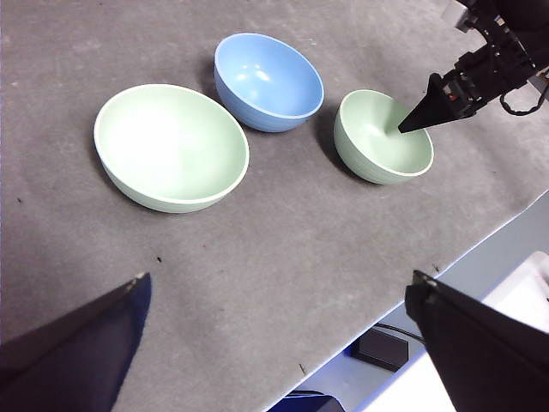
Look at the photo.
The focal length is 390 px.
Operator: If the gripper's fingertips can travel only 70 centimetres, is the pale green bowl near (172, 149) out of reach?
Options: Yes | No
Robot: No
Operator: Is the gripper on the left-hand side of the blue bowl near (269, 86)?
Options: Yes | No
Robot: No
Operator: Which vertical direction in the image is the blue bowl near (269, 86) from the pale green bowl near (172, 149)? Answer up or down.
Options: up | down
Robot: up
